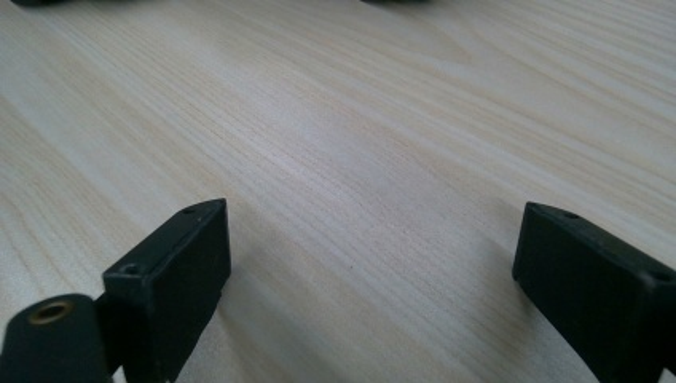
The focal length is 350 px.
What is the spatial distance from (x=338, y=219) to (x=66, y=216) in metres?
0.088

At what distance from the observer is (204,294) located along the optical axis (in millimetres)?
74

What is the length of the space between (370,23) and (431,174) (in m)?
0.082

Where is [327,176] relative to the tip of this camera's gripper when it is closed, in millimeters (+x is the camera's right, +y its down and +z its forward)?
(-12, -12, 5)

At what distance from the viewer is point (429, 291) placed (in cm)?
9.9

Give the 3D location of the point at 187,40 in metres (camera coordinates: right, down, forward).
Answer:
(-0.066, -0.066, 0.151)

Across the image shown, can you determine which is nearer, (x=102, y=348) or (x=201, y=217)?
(x=102, y=348)

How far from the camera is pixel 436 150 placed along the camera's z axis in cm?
12.2

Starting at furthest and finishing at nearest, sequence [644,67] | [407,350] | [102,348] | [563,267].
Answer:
[644,67] → [407,350] → [563,267] → [102,348]

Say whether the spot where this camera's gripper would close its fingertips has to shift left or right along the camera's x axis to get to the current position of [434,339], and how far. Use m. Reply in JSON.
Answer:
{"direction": "right", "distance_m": 0.017}

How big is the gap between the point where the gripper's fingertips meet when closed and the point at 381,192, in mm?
9

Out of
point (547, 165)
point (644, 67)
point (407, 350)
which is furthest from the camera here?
point (644, 67)

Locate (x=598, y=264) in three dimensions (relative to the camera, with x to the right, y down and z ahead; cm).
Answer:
(4.7, 1.3, 6.1)

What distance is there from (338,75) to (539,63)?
3.31 inches

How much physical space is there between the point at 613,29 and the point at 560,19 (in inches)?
0.87

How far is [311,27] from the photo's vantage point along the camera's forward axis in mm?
155

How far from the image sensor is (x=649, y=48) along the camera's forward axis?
147 mm

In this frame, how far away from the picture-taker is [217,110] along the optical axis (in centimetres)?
13.2

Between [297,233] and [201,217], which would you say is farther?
[297,233]

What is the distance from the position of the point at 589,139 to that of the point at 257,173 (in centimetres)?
11.9

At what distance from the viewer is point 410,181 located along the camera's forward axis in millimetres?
117

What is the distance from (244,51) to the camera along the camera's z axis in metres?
0.147

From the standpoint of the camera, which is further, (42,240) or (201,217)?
(42,240)

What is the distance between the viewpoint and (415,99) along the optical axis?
0.439ft

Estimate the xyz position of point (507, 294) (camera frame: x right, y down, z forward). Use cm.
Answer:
(4.9, 3.0, 9.9)

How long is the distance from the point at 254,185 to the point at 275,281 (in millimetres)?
33

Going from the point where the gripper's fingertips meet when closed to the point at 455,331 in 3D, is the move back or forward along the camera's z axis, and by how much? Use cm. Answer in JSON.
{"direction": "back", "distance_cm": 1.8}
